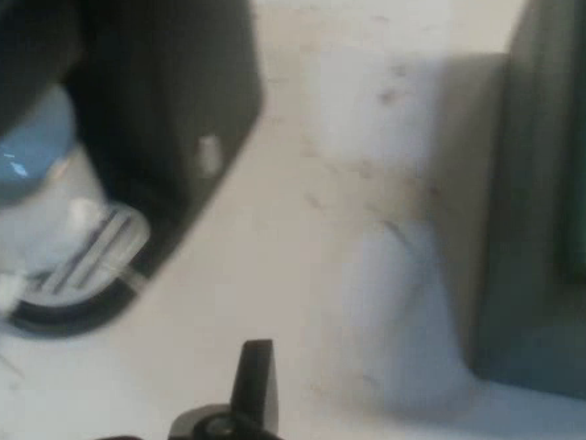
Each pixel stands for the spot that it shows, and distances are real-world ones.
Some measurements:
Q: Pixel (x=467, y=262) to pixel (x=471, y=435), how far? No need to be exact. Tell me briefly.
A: approx 9 cm
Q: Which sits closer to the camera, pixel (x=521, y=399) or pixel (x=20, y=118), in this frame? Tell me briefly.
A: Pixel (x=20, y=118) sits closer.
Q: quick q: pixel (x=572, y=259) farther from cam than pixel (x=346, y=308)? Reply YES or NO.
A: NO
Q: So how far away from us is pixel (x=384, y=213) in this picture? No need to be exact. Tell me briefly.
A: Approximately 45 cm.
